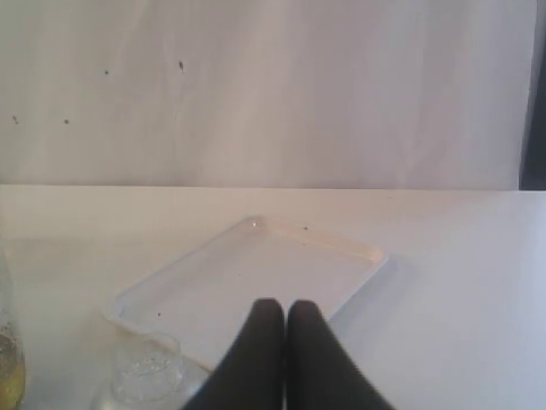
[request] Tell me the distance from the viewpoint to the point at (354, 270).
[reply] Looks like 55.1 centimetres.
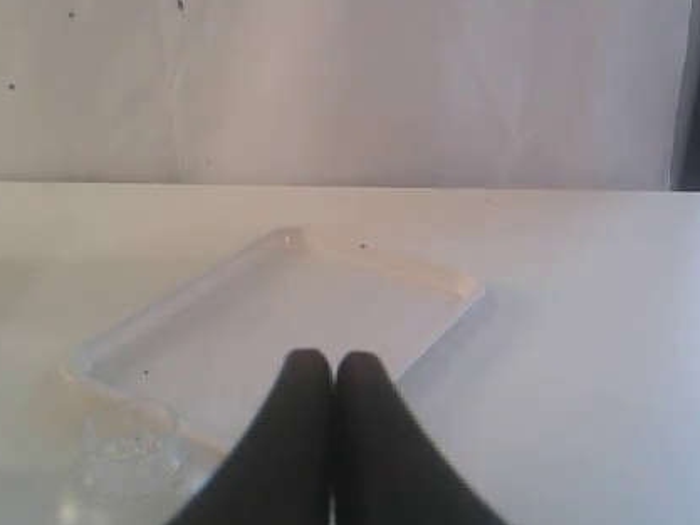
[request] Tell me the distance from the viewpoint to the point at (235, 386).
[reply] Looks like 47.8 centimetres.
